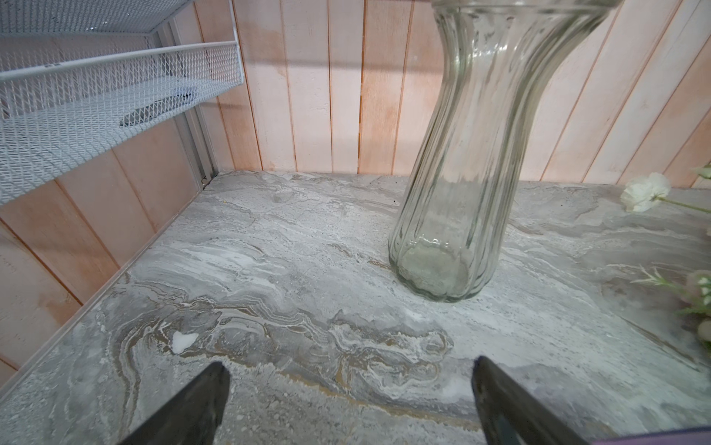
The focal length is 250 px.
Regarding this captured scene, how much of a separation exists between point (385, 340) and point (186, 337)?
0.168 metres

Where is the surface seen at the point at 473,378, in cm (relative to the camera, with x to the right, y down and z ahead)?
(4.8, 5.4, 9.6)

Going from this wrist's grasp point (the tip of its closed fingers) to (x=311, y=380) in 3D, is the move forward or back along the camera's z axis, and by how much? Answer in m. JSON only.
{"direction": "forward", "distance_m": 0.091}

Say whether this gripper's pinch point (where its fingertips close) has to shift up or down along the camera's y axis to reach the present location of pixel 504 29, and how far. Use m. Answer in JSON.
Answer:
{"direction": "up", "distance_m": 0.145}

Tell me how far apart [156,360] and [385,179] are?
0.354m

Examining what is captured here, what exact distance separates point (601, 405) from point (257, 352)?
0.839 feet

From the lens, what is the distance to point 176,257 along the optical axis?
28.0 cm

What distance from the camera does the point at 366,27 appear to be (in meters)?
0.357

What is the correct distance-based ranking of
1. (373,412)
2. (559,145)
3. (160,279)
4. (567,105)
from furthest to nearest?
(559,145)
(567,105)
(160,279)
(373,412)

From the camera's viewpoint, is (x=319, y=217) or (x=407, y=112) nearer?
(x=319, y=217)

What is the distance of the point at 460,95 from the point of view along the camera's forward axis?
0.161 m

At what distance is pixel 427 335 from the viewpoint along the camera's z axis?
214 mm

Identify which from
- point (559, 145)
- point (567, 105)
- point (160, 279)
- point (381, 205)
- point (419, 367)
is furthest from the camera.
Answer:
point (559, 145)

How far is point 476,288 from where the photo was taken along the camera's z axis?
0.226 m

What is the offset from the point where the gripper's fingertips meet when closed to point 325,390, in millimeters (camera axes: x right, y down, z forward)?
(-17, 60, 86)

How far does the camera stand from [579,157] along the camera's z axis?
43.4cm

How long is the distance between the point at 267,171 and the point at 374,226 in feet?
0.747

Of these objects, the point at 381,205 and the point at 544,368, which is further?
the point at 381,205

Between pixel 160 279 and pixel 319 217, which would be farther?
pixel 319 217

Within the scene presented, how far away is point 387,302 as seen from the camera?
0.782 ft

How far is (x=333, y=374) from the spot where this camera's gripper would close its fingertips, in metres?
0.109

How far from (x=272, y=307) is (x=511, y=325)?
218 mm

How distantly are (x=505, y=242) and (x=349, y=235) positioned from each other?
19.2 centimetres

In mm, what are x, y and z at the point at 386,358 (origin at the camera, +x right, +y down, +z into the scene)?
(29, 97, 199)

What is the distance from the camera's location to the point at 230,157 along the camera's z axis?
47.2 cm

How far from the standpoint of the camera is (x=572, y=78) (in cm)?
37.6

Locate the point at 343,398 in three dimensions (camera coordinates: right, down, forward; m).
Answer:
(-0.004, 0.114, 0.178)
